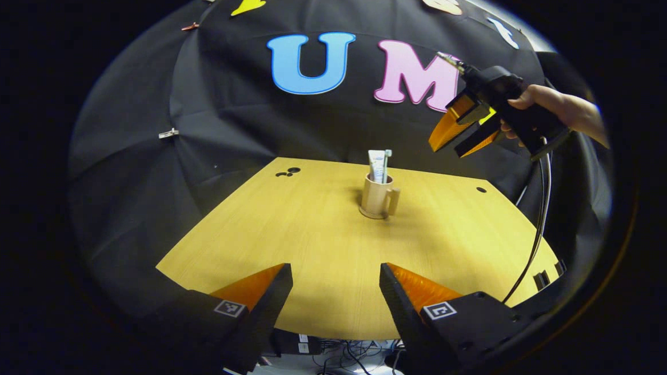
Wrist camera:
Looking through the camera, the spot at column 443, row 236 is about 391 millimetres away.
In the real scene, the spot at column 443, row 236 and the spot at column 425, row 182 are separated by 339 millimetres, point to point.
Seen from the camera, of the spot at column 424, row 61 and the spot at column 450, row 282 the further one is the spot at column 424, row 61.
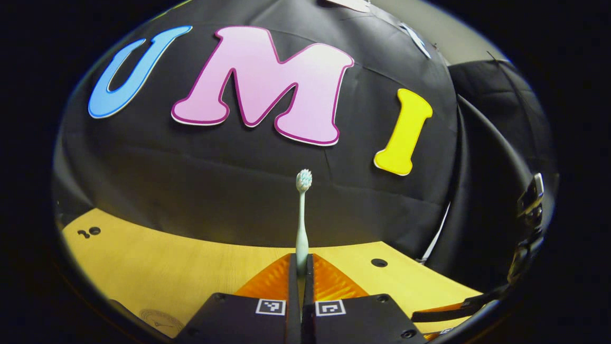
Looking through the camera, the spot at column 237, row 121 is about 301 millimetres away.
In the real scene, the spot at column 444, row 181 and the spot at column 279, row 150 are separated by 707 millimetres, point to point.
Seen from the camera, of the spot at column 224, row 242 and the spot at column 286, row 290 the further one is the spot at column 224, row 242.
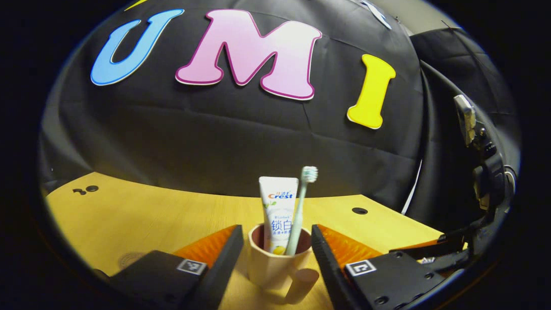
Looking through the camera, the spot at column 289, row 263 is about 126 millimetres away.
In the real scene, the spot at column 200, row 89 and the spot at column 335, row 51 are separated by 420 millimetres, point to point.
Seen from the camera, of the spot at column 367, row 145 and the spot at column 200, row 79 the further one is the spot at column 367, row 145.
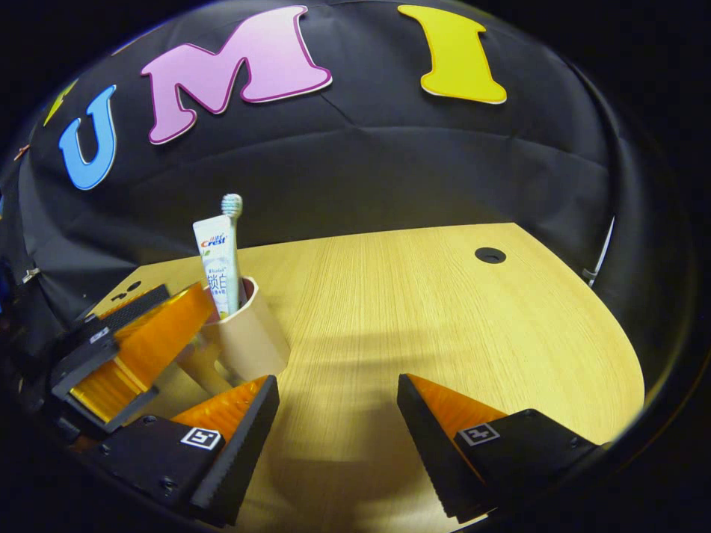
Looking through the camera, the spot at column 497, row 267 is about 314 millimetres away.
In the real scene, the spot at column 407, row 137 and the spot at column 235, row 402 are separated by 444 millimetres, point to point.
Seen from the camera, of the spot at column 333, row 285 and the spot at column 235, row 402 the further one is the spot at column 333, row 285.
